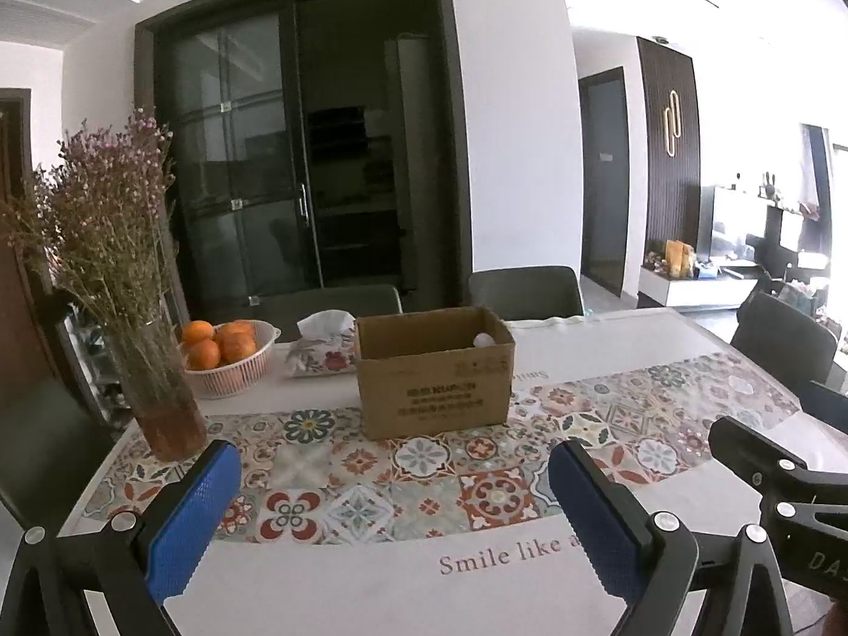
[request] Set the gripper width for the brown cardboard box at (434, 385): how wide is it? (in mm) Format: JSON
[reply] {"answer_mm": 230}
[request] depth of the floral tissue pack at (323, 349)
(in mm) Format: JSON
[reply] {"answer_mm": 768}
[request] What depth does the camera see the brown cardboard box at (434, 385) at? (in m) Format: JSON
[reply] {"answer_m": 0.540}
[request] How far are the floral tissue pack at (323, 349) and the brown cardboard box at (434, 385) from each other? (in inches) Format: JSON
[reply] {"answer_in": 12.3}
